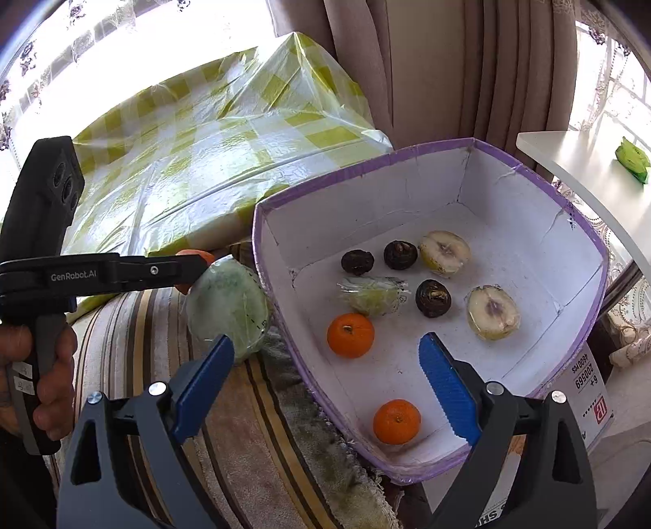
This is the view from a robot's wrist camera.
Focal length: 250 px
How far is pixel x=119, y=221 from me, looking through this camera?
26.2 centimetres
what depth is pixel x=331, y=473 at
10.3 centimetres
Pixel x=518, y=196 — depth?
24.6 centimetres
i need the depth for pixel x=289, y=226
25.4 centimetres
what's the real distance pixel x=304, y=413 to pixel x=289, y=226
18.0 centimetres
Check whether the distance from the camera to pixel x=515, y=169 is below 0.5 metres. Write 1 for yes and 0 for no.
1
